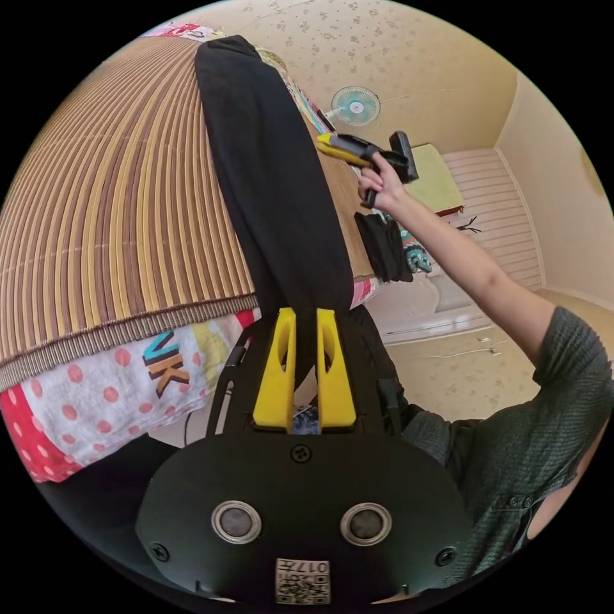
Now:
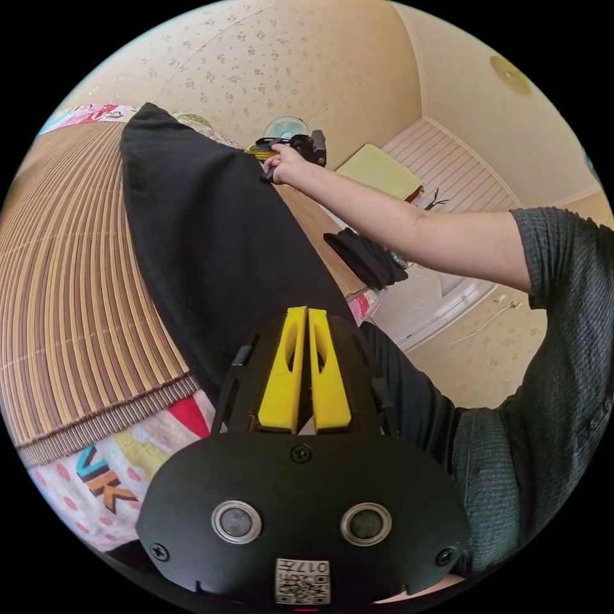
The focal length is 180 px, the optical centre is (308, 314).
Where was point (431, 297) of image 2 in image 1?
[424, 308]
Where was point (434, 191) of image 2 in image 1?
[471, 217]
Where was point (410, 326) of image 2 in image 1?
[396, 325]
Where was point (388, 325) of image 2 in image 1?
[378, 315]
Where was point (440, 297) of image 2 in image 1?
[433, 312]
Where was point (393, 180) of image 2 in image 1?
[439, 189]
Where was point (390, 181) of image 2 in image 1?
[435, 188]
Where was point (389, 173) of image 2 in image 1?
[438, 180]
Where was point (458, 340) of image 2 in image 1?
[431, 355]
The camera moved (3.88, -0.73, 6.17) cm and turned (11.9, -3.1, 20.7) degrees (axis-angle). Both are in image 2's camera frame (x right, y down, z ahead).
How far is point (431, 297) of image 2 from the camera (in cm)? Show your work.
Match in image 1: (424, 308)
Lens distortion: too large to triangulate
Estimated depth ≈ 213.2 cm
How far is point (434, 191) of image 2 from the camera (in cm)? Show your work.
Match in image 1: (471, 217)
Lens distortion: too large to triangulate
Estimated depth ≈ 176.6 cm
